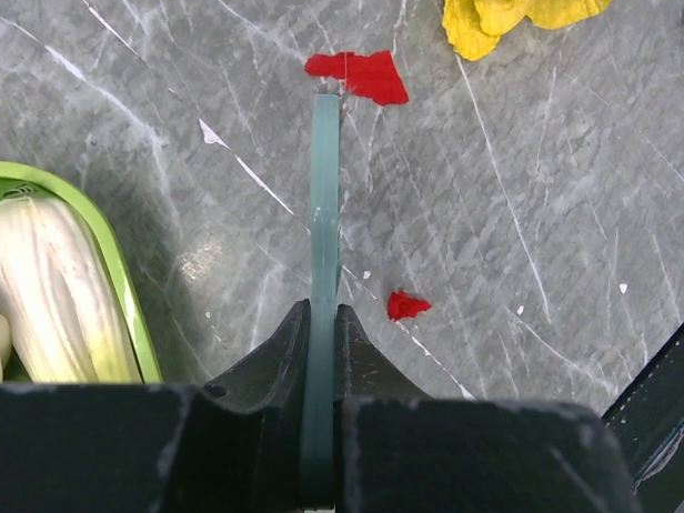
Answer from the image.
the spot at pixel <455, 345> to the sweeper blade at <324, 194> straight line - 259 mm
the spot at pixel <508, 239> to the spot at pixel <57, 158> straight line - 358 mm
the spot at pixel <596, 39> to the spot at pixel <154, 203> straight line - 402 mm
the spot at pixel <178, 60> to the spot at pixel <465, 373> straight line - 340 mm
lens-to-sweeper blade at <324, 194> distance - 153 mm
lens-to-spot at pixel <508, 239> distance - 375 mm
